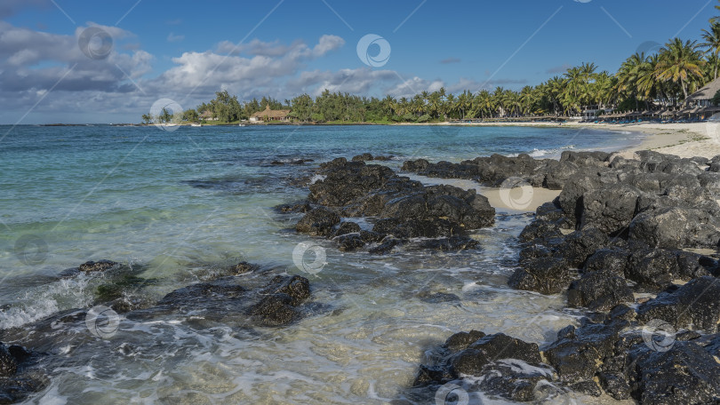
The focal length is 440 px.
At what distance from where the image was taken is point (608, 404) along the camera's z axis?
17.0ft

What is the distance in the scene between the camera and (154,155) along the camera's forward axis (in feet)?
151

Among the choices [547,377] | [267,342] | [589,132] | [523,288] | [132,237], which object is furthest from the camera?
[589,132]

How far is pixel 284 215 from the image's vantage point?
664 inches

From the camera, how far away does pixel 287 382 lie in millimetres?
5902

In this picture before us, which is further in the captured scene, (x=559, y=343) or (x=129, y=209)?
(x=129, y=209)

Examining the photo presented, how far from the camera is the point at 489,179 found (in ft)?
77.5

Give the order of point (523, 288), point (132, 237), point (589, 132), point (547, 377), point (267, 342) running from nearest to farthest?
point (547, 377)
point (267, 342)
point (523, 288)
point (132, 237)
point (589, 132)

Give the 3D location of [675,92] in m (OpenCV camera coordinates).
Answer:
(56.74, -19.77, 79.12)

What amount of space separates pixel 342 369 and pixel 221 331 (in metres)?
2.44

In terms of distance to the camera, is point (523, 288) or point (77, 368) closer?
point (77, 368)

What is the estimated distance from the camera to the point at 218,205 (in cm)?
1897

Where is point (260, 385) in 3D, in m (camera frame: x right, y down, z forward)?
(-1.33, 2.43, 5.86)

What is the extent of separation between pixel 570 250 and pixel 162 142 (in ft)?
248

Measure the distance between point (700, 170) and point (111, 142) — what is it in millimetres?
76400

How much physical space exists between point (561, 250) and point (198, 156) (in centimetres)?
4100

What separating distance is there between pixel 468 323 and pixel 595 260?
12.4 ft

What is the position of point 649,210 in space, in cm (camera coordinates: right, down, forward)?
(720, 21, 1093)

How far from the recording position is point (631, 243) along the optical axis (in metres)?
10.0

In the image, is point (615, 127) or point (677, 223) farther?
point (615, 127)

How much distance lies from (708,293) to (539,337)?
2.76 m

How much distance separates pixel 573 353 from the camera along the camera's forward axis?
19.0ft

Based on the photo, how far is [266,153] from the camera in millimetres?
48719
